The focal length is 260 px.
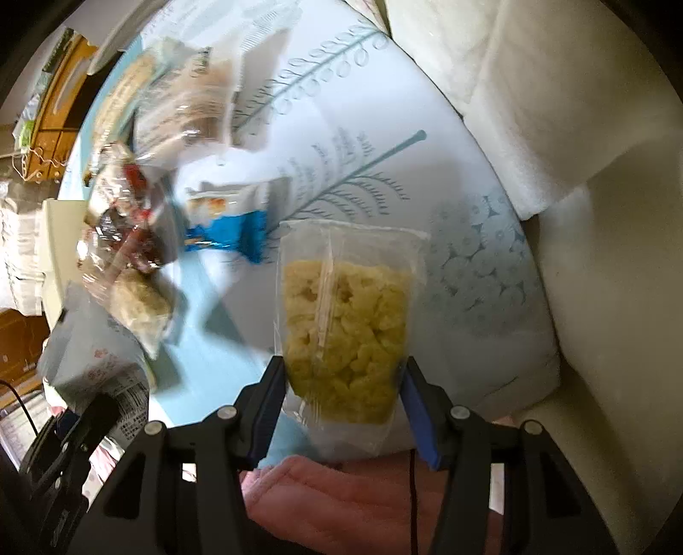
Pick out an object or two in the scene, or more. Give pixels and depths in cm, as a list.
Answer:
- white leaf-pattern cloth (354,141): 14.0 cm

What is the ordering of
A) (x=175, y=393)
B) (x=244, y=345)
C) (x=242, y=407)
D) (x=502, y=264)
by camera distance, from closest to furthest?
(x=242, y=407) → (x=502, y=264) → (x=244, y=345) → (x=175, y=393)

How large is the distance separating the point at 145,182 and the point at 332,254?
0.192 metres

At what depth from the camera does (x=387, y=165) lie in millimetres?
140

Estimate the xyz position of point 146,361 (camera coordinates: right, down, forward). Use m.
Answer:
(-0.250, 0.086, 0.256)

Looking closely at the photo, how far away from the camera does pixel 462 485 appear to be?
45mm

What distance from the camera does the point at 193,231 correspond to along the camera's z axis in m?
0.165

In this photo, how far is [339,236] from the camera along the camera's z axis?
0.105m

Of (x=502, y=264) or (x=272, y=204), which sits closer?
(x=502, y=264)

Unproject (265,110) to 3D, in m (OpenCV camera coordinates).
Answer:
(-0.055, -0.130, 0.147)

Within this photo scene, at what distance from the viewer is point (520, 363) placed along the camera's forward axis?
14.6 cm

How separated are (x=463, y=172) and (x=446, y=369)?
125 mm

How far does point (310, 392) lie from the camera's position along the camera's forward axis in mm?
110

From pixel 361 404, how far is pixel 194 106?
20.1 cm

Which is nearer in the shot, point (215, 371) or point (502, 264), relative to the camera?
point (502, 264)

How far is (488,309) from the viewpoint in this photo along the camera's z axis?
0.145 meters

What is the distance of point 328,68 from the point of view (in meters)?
0.129

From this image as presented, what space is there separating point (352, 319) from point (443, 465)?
0.208 ft
